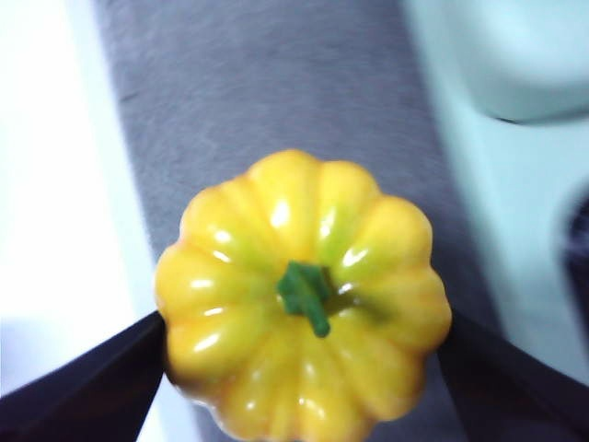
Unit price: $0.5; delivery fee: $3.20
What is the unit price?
$0.5 per unit

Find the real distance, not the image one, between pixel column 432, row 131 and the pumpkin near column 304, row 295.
around 5.9 in

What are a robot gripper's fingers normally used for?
They are used to grasp and hold objects.

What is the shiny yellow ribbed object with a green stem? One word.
Pumpkin

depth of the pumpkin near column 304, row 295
around 3.2 in

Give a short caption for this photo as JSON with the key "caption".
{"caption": "A glossy yellow object with a green stem above a grey surface"}

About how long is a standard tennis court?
A standard tennis court is about 23.8 metres long.

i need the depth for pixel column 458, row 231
around 7.8 in

